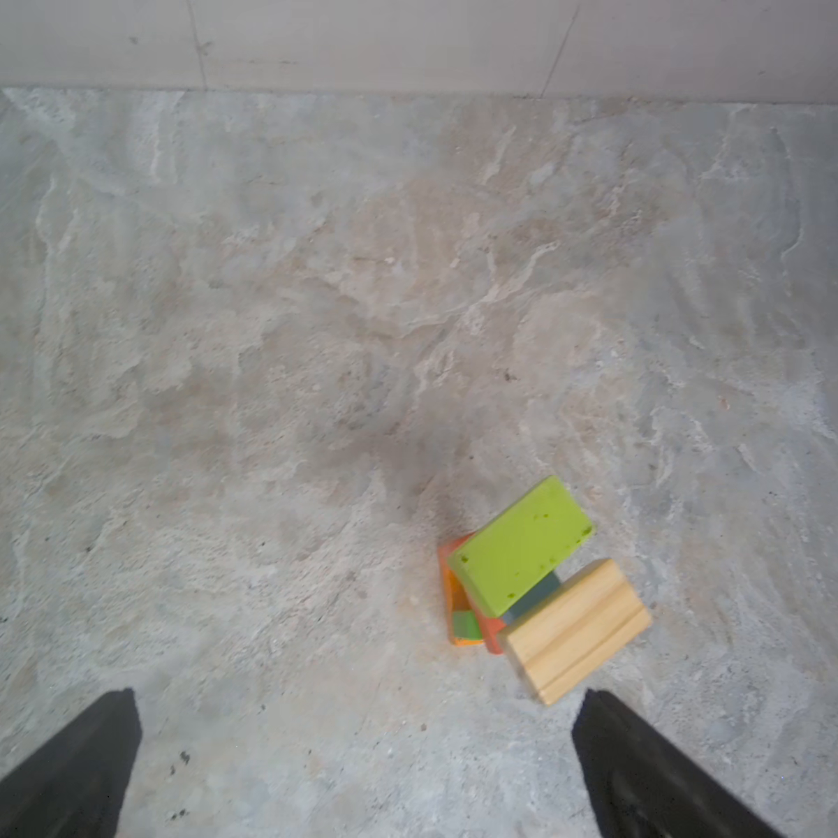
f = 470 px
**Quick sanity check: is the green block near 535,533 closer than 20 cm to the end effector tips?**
Yes

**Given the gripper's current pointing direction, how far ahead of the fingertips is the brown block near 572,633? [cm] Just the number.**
8

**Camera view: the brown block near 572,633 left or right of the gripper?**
right

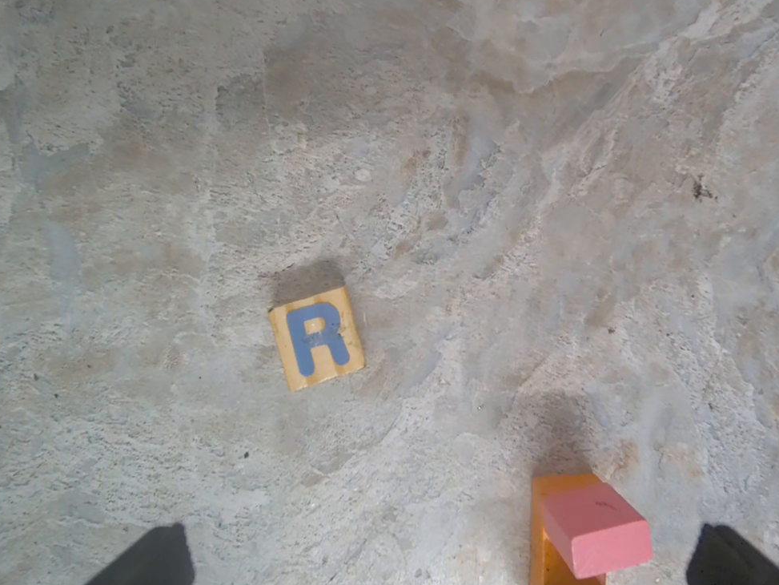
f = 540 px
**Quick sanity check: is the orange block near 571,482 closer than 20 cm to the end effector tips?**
Yes

